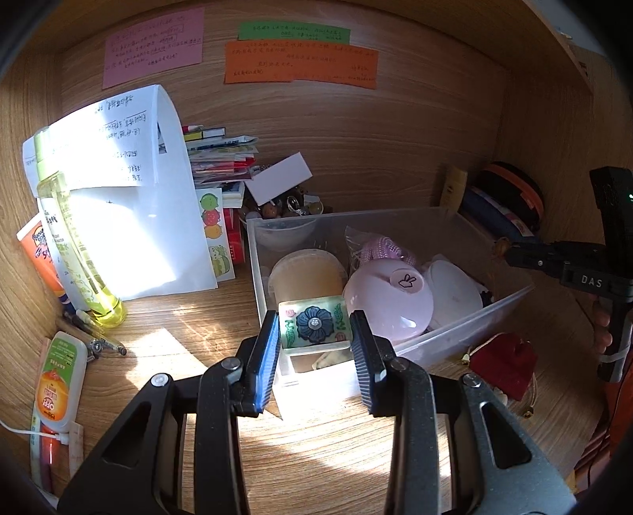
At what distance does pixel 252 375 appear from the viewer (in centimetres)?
7.2

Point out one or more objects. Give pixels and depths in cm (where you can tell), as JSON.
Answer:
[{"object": "yellow bottle", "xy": [75, 253]}, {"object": "white box", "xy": [279, 178], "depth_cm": 26.3}, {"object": "beige tub", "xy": [304, 273], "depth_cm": 18.7}, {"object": "clear plastic bin", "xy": [494, 305]}, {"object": "red pouch", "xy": [503, 363], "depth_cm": 16.4}, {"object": "pink round case", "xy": [390, 300], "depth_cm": 13.7}]

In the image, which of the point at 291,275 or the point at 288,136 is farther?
the point at 288,136

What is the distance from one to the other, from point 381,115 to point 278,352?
0.352 metres

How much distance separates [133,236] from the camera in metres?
0.189

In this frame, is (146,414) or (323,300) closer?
(146,414)

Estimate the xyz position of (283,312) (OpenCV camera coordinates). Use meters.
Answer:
(-0.016, 0.027, 0.115)

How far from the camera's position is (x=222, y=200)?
0.225 meters

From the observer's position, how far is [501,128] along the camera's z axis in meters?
0.354

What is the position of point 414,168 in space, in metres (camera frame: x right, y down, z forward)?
(0.173, -0.154, 0.386)

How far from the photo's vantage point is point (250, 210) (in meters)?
0.271

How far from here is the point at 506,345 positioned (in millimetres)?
177

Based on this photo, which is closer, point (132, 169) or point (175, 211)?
point (132, 169)

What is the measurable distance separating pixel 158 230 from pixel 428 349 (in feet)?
0.823

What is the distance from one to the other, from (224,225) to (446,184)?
38.1 cm

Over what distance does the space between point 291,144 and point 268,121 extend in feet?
0.154

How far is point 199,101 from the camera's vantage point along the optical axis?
0.237m

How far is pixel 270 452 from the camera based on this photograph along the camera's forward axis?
0.426ft
